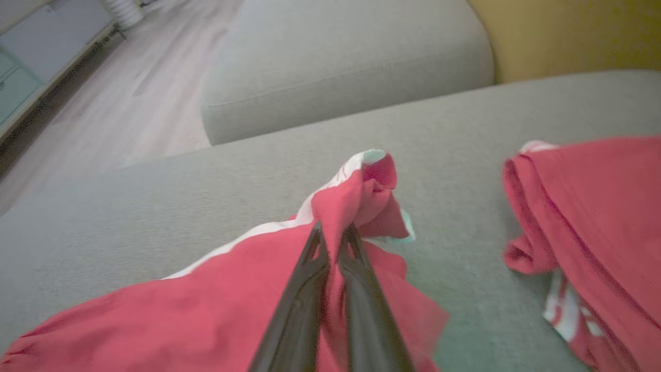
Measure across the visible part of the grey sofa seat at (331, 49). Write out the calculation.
Actual span ≈ 51.3 cm
Edge pixels: (207, 77), (477, 18)
Span in the image = √((477 − 207)² + (77 − 18)²) = 276 px
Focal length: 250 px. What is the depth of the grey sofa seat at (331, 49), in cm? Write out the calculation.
Depth = focal length × actual span ÷ span in the image = 250 × 51.3 ÷ 276 = 46.5 cm
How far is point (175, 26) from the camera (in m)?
2.060
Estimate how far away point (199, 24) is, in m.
1.920
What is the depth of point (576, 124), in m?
0.218
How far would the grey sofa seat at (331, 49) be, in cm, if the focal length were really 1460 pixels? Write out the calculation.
Depth = focal length × actual span ÷ span in the image = 1460 × 51.3 ÷ 276 = 271.4 cm
